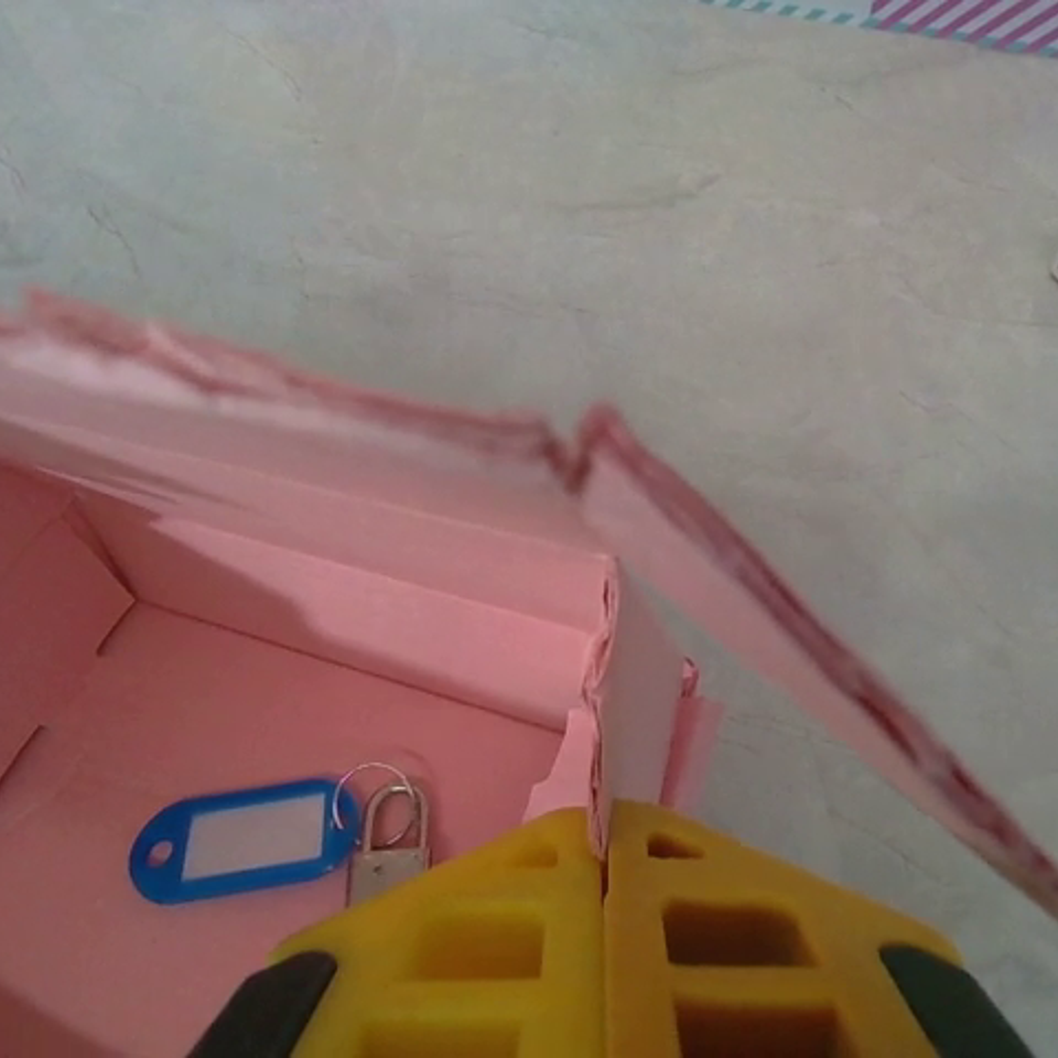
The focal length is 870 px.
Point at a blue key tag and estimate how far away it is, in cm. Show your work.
Pixel: (230, 843)
Opposite edges: (129, 859), (360, 821)
Apparent span = sqrt((360 - 129)^2 + (859 - 821)^2) = 234 px
Actual span ≈ 5.0 cm
Depth = focal length * actual span / apparent span = 870 * 5.0 / 234 = 18.6 cm
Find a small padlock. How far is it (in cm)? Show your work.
Pixel: (386, 865)
Opposite edges: (360, 844), (426, 844)
Apparent span = 426 - 360 = 66 px
Actual span ≈ 1.4 cm
Depth = focal length * actual span / apparent span = 870 * 1.4 / 66 = 18.5 cm
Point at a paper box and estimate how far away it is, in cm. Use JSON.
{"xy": [195, 567], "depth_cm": 19.1}
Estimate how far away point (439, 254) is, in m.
0.29
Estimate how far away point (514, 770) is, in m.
0.19
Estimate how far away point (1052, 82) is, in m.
0.33
